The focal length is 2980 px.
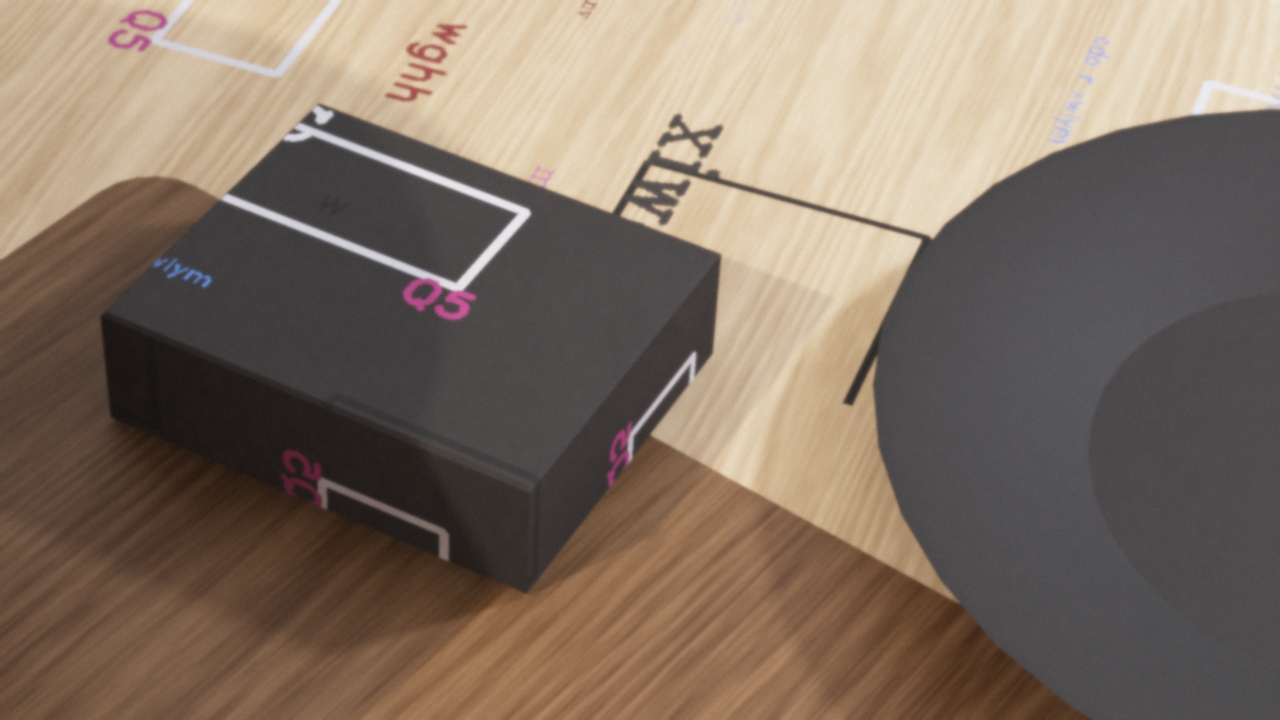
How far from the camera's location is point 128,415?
547 mm

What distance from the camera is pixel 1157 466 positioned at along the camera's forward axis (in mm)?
549

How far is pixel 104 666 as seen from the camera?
1.662ft

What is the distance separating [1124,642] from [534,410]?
0.109 m

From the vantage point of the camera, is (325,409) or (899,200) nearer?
(325,409)

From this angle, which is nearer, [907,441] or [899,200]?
[907,441]

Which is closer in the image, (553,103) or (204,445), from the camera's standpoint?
(204,445)

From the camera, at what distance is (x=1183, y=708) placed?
49.3 centimetres

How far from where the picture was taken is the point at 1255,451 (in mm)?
553

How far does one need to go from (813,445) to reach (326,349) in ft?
0.308

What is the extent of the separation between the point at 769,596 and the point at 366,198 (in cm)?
10.9

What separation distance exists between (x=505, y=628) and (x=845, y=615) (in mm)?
60

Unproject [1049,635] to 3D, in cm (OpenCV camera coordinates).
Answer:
(6.9, 4.6, 50.1)

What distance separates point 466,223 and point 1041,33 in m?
0.163

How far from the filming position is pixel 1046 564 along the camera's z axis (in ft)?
1.702

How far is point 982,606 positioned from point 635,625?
6.1 cm

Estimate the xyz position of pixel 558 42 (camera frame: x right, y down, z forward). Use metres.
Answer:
(-0.018, -0.069, 0.645)

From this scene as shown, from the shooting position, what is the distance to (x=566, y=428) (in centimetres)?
51.6

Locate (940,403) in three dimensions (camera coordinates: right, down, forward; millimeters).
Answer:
(55, 8, 543)

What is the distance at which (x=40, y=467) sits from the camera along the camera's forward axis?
54.1cm

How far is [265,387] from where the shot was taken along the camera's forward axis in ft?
1.715
